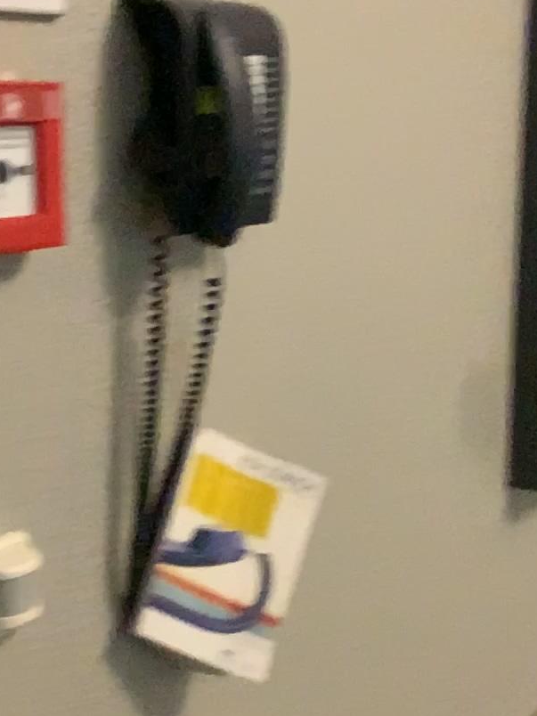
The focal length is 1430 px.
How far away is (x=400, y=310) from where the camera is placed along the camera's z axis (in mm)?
1709

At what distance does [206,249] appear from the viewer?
132cm

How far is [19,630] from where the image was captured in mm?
1182

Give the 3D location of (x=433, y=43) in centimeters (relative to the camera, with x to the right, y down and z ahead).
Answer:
(20, -38, 172)

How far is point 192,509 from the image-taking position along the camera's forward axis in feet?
4.40

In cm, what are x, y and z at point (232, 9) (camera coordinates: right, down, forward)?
(-3, -31, 125)

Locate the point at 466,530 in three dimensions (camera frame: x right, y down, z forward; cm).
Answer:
(26, 23, 194)

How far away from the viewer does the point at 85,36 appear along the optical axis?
118 cm

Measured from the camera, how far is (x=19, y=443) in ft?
3.85

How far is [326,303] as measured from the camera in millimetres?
1564

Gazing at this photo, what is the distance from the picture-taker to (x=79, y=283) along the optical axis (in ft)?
3.99

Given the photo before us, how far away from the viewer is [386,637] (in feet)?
5.79
